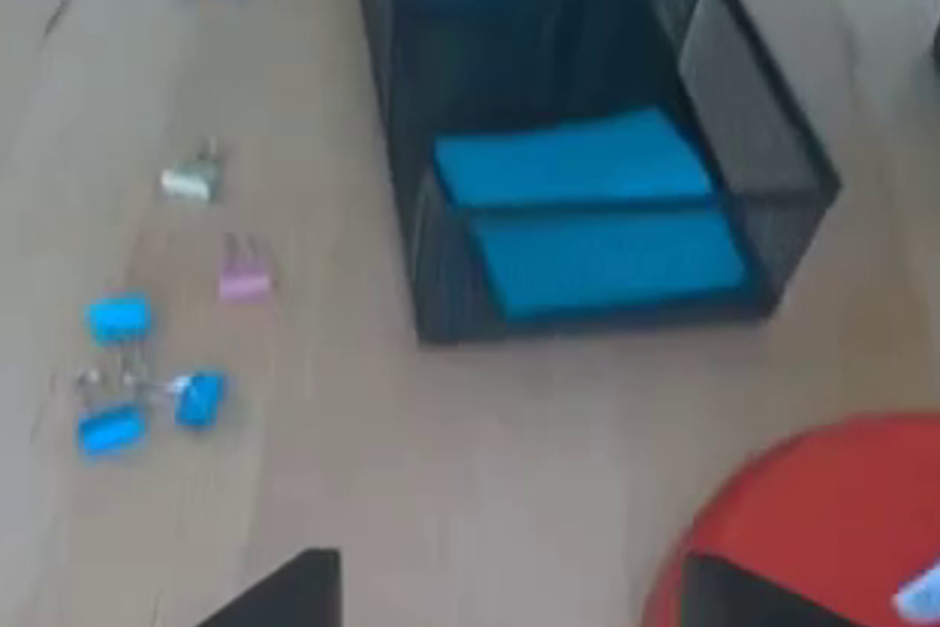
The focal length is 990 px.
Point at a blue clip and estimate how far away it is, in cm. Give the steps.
Pixel: (109, 429)
Edges: (78, 441), (147, 418)
Size in the image = √((147 − 78)² + (441 − 418)²) = 73 px
True size ≈ 1.8 cm
Distance from the camera = focal length × true size ÷ size in the image = 990 × 1.8 ÷ 73 = 24.4 cm
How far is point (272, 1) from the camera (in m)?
0.36
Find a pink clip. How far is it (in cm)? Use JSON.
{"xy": [245, 263], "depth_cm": 28.6}
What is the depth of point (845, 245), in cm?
30.9
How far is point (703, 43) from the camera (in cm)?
31.4
